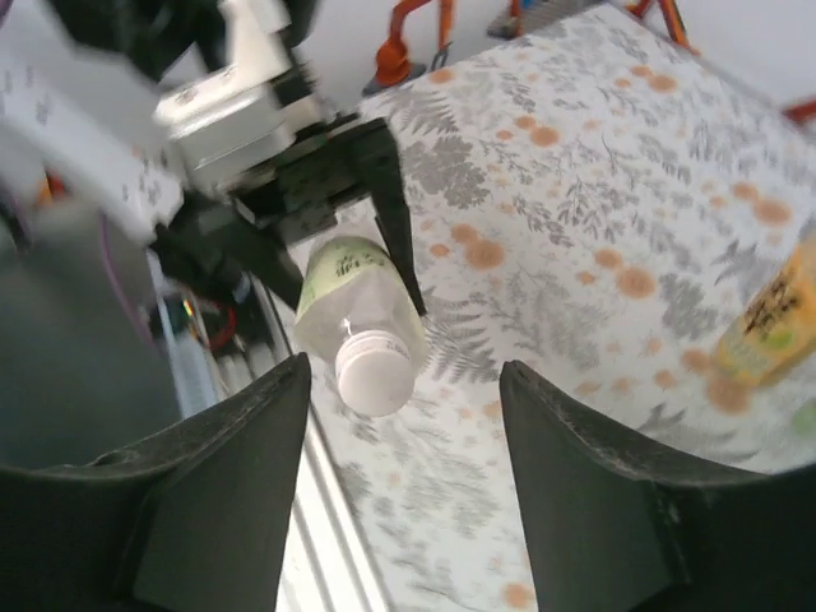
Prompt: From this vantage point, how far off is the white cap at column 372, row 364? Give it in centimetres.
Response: Roughly 18.7 centimetres from the viewpoint.

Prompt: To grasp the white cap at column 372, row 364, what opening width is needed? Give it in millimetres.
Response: I'd say 30 millimetres.

